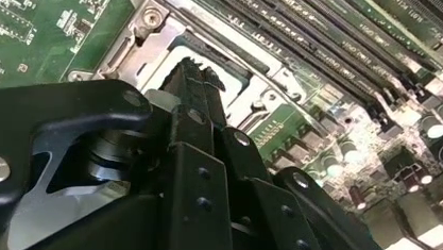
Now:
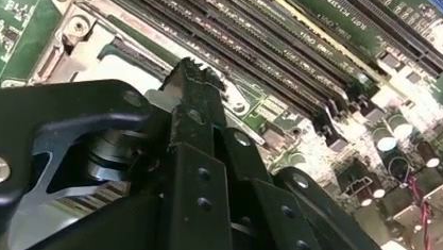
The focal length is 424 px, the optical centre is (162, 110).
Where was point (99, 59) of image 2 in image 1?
[169, 50]
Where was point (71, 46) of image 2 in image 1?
[141, 38]
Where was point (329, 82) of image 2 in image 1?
[384, 72]
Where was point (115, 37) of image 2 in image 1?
[186, 29]
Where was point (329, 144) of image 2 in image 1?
[385, 130]
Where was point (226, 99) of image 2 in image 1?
[285, 89]
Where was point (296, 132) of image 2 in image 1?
[349, 121]
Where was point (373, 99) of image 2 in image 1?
[427, 87]
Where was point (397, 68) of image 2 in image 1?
out of view
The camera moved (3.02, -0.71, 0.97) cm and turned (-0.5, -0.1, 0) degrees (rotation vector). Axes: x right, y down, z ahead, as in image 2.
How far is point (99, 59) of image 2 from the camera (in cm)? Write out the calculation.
In image 1: (169, 50)
Lens distortion: small
Without the rotation = (169, 50) rotated by (0.5, 0.1, 0) degrees = (170, 46)
Disparity in x = 170 - 99 = 71 px
Pixels from centre = 170 - 162 = 8 px
Depth = (focal length · move right - pixels from centre · move ahead) / disparity = (424 · 3.02 - 8 · 0.97) / 71 = (1280.48 - 7.76) / 71 = 1272.72 / 71 = 17.9 cm
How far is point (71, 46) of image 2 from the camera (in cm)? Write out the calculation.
In image 1: (141, 38)
Lens distortion: small
Without the rotation = (141, 38) rotated by (0.5, 0.1, 0) degrees = (142, 34)
Disparity in x = 142 - 71 = 71 px
Pixels from centre = 142 - 162 = -20 px
Depth = (focal length · move right - pixels from centre · move ahead) / disparity = (424 · 3.02 - (-20) · 0.97) / 71 = (1280.48 - (-19.4)) / 71 = 1299.88 / 71 = 18.3 cm
